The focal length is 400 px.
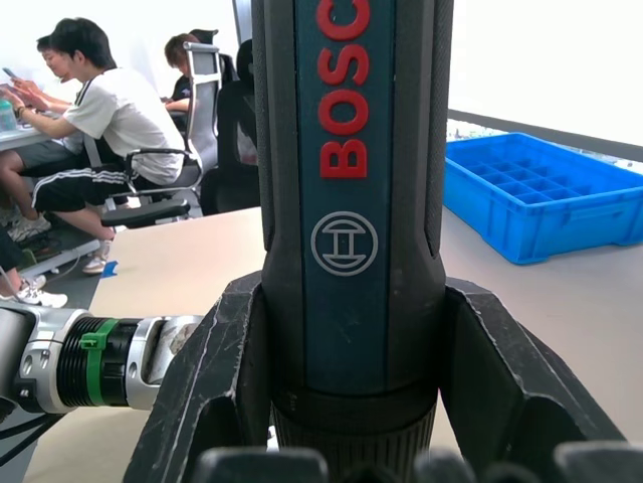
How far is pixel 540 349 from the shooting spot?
61 mm

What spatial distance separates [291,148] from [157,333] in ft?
0.785

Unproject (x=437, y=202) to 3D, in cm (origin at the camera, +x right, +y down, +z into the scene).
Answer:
(2.0, -0.6, 6.9)

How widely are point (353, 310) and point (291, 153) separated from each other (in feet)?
0.097

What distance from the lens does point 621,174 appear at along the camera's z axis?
0.525 metres

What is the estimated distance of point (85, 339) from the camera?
0.823 ft

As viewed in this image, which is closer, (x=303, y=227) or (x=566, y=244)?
(x=303, y=227)

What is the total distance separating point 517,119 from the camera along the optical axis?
0.946 metres

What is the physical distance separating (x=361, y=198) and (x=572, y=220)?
516 millimetres

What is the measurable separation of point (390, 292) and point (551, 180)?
26.86 inches

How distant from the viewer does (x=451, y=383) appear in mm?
76

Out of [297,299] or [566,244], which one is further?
[566,244]

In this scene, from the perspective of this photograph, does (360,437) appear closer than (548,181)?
Yes

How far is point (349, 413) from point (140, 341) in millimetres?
221

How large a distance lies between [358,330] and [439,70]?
1.83 inches

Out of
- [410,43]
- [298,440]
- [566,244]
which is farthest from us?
[566,244]

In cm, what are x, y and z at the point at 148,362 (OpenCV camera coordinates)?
(-11.2, 8.1, 25.2)

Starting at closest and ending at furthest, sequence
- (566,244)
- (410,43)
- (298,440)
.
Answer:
(410,43) → (298,440) → (566,244)

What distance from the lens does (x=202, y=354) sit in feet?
0.202

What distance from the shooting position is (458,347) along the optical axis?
0.239 ft

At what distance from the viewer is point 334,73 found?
0.203ft

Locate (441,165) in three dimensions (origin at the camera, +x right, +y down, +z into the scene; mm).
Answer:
(21, -12, 68)

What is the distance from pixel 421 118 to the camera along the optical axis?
64 millimetres
